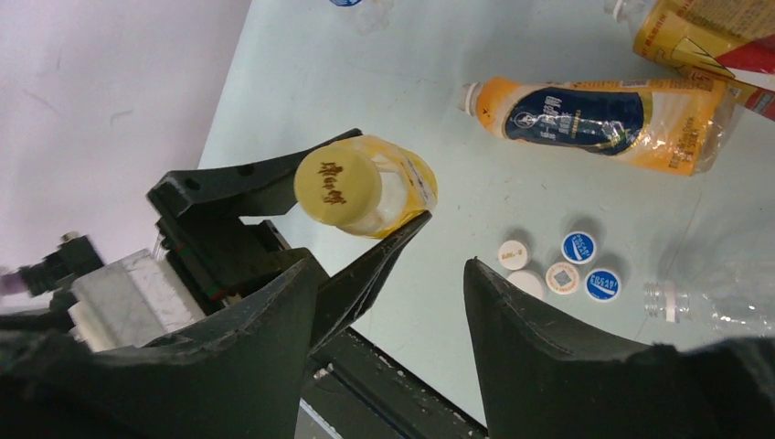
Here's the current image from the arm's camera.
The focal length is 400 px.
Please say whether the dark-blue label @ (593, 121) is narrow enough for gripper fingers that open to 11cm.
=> yes
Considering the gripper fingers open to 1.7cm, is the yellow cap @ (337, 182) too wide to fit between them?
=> yes
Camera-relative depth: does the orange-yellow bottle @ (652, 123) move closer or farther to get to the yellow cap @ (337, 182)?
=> closer
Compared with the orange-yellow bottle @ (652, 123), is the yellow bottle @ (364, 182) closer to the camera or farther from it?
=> closer
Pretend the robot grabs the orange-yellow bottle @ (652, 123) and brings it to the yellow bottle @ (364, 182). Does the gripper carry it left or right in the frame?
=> left
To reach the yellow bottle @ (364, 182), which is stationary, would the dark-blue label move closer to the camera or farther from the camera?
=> closer
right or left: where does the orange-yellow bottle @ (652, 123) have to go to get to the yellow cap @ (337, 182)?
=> left
